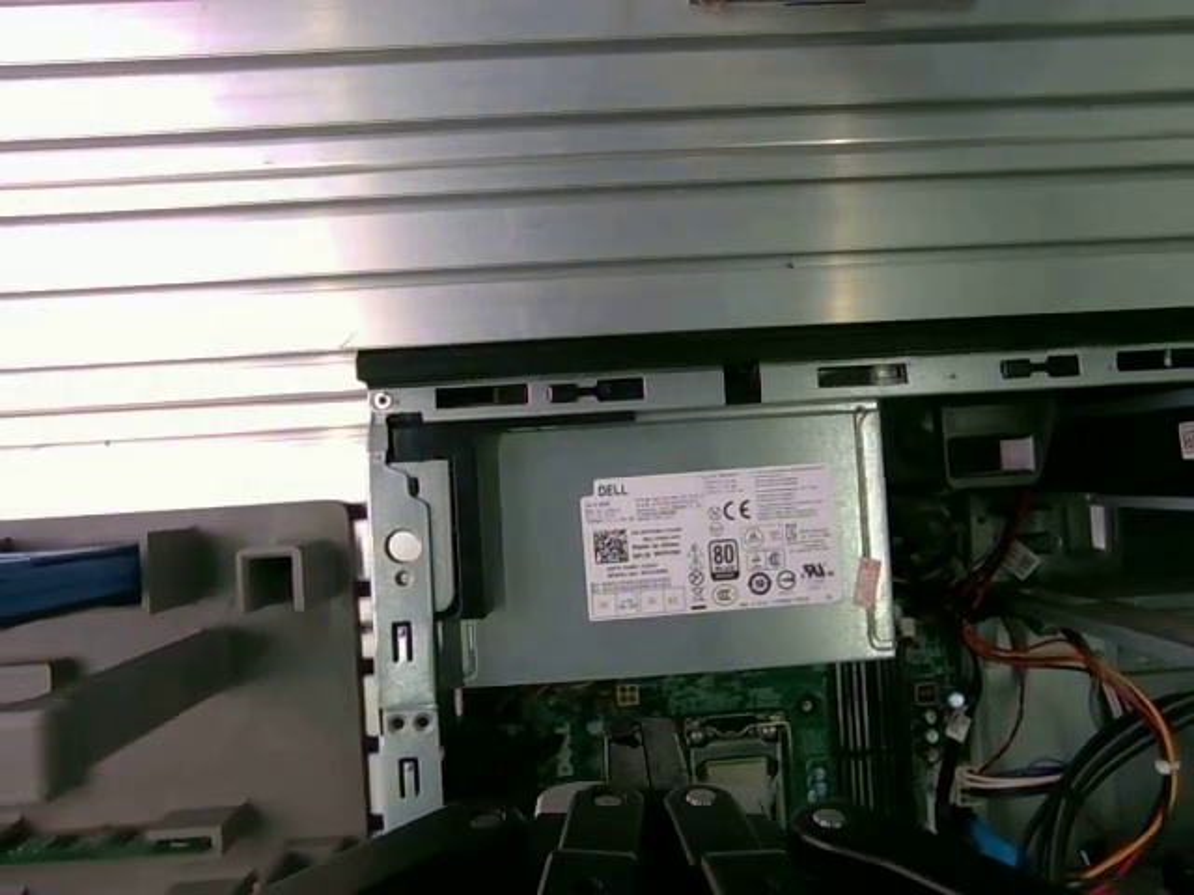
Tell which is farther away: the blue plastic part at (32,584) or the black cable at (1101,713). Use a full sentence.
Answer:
Looking at the blue plastic part at (32,584) and the black cable at (1101,713), the one further back is the black cable.
